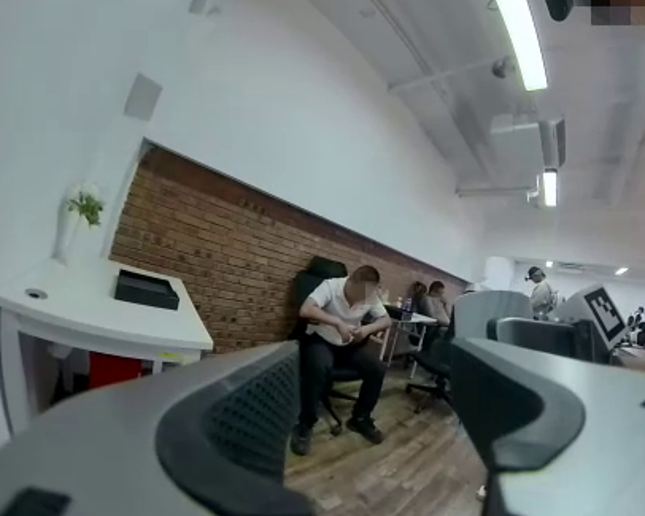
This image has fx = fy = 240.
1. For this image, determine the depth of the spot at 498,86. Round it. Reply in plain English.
Roughly 5 ft from the viewpoint.
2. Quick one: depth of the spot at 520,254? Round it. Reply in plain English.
It's roughly 12 ft from the lens.
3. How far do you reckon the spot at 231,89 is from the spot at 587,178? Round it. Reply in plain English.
roughly 16 ft
